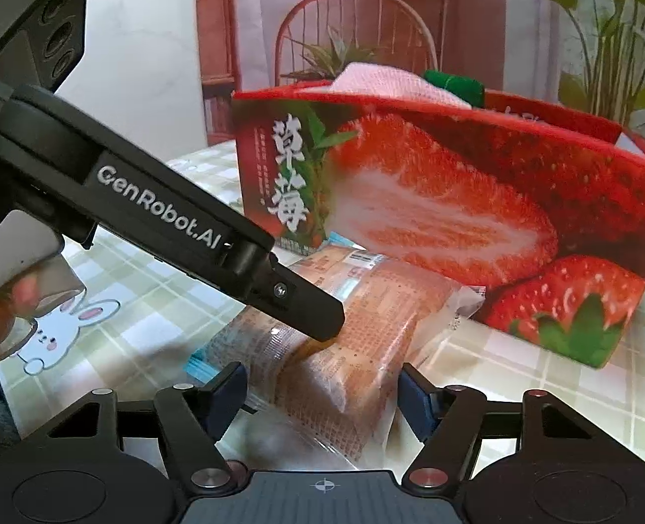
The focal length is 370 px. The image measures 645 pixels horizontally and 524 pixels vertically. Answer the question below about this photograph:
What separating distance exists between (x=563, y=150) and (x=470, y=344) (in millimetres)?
124

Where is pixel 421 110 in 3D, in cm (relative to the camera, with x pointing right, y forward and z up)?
(5.3, 18.4, 8.2)

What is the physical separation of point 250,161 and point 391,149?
124mm

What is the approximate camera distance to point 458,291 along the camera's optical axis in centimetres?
16.2

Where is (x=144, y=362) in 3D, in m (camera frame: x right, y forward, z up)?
(-0.108, 0.200, -0.059)

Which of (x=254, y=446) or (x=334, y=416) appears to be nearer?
(x=334, y=416)

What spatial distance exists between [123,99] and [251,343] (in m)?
1.165

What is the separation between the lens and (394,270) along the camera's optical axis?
155 millimetres

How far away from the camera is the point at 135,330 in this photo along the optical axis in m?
0.225

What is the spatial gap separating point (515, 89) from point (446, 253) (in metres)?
0.438

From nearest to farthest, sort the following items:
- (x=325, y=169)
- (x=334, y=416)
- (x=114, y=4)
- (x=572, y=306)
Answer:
(x=334, y=416) < (x=572, y=306) < (x=325, y=169) < (x=114, y=4)

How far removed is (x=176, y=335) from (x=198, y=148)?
1.079 metres

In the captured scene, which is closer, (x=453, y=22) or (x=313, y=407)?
(x=313, y=407)

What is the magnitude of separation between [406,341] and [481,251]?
0.095 metres

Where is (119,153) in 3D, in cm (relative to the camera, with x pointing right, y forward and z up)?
(-4.3, 6.9, 2.4)

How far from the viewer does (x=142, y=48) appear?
3.053 feet

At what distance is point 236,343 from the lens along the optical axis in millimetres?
145

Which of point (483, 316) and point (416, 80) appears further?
point (416, 80)

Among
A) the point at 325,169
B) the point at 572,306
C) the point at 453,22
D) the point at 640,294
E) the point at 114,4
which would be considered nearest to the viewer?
the point at 640,294

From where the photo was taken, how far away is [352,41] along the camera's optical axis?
2.051 ft

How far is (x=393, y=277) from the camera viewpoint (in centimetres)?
15.2

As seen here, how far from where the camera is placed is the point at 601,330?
0.545ft

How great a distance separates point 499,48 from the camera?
0.461 m
